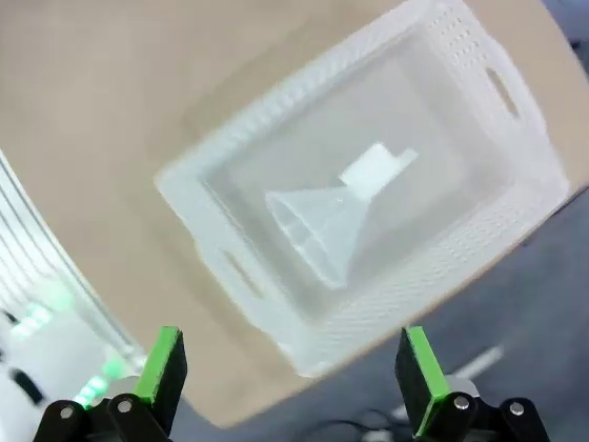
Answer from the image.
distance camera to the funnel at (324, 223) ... 0.362 meters
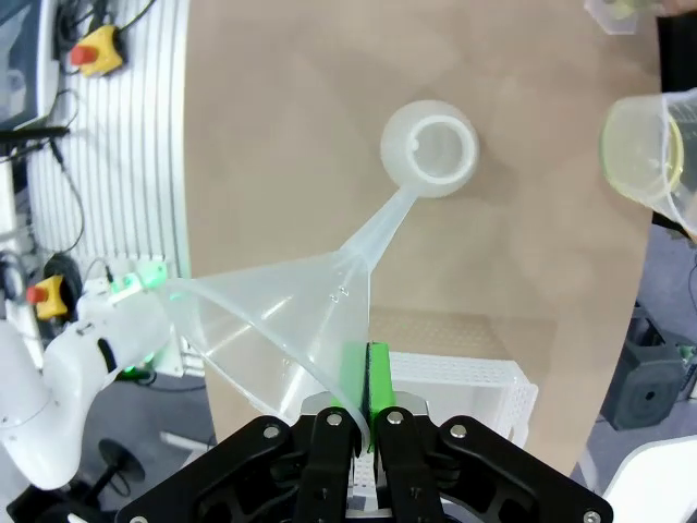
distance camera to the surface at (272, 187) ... 0.450 meters
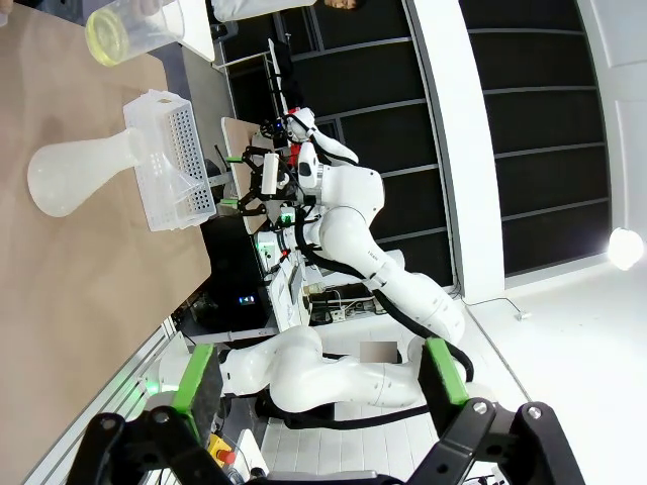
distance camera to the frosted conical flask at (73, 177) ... 0.369 meters
